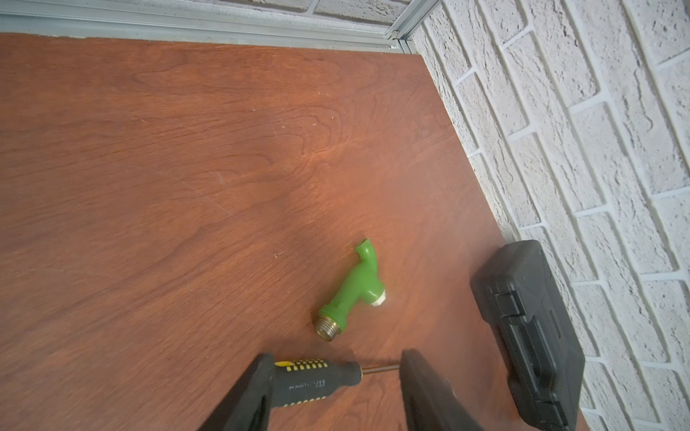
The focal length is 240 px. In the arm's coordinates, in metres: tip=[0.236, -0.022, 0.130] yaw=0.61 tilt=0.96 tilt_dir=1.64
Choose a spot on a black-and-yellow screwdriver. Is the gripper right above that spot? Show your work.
Black-and-yellow screwdriver: at (317, 376)
Going straight down, the gripper lands at: (247, 330)
Offset right in the image ~ 0.050 m
Offset up in the image ~ -0.032 m
Image right, in the arm's axes = (cos(yaw), sin(yaw)) = (cos(0.61), sin(0.61)) = (0.820, 0.573)
Image up, in the arm's axes = (-sin(yaw), cos(yaw)) = (-0.573, 0.820)
Move = offset right * image right + offset up * image up = 0.050 * (0.820, 0.573) + (-0.032) * (-0.573, 0.820) = (0.059, 0.002) m
Goal = tip + move = (0.236, -0.022) + (0.059, 0.002) = (0.295, -0.020) m
Length of the move = sqrt(0.059**2 + 0.002**2) = 0.059 m
Lined up (within 0.02 m)? 0.059 >= 0.02, so no
